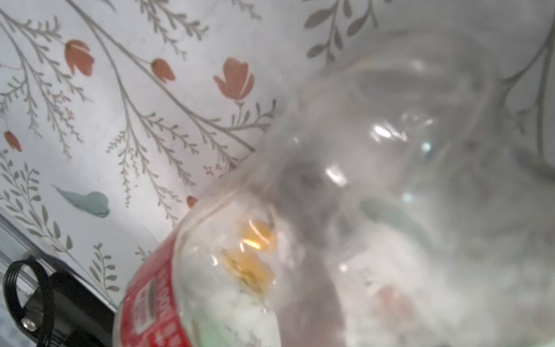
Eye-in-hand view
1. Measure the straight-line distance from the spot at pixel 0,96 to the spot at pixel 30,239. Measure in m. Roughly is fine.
0.08 meters
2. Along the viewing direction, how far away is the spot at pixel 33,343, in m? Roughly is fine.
0.18 meters
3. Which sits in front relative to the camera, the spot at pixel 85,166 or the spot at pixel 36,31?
the spot at pixel 36,31
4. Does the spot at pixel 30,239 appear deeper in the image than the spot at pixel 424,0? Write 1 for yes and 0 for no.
1
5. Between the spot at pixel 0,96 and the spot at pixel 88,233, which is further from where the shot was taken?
the spot at pixel 88,233
